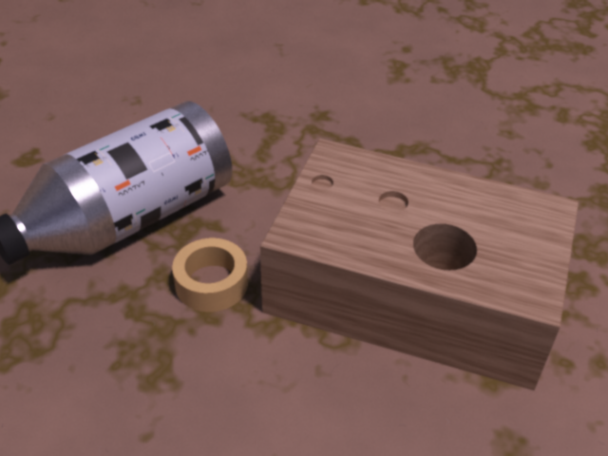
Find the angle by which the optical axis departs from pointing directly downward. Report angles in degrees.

45

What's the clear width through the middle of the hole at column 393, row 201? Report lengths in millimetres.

19

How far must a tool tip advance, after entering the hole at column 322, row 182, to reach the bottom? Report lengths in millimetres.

4

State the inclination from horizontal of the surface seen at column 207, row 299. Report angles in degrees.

90

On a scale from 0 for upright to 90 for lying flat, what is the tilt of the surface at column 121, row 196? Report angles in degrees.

32

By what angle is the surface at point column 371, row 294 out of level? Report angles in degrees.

90

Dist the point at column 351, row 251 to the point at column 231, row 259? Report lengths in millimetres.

98

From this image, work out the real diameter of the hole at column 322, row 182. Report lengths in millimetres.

14

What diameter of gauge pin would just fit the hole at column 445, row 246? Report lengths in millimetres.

38

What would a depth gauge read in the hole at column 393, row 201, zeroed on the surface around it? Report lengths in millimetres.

5

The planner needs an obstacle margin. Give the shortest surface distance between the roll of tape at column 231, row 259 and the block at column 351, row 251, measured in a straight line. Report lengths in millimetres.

17

